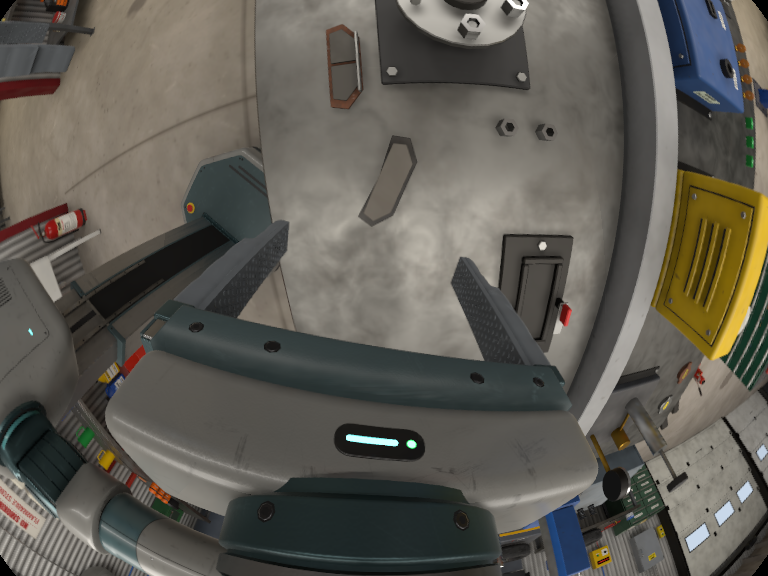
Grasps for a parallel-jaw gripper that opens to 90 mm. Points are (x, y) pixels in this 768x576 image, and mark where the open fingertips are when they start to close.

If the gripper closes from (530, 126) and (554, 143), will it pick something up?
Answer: Yes

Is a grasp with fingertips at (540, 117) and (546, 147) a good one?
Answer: Yes

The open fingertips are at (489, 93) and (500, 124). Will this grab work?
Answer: No

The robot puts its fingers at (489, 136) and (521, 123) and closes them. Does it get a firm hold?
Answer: Yes

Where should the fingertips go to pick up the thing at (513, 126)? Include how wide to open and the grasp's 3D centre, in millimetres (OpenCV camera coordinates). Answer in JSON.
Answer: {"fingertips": [[498, 112], [509, 143]], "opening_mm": 45, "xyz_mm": [159, -211, 307]}

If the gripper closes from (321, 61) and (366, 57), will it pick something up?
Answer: Yes

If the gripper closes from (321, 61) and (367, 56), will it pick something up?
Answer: Yes

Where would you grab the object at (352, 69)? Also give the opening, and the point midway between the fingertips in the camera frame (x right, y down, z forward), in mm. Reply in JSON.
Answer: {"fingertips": [[316, 69], [373, 59]], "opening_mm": 76, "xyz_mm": [-51, -291, 283]}

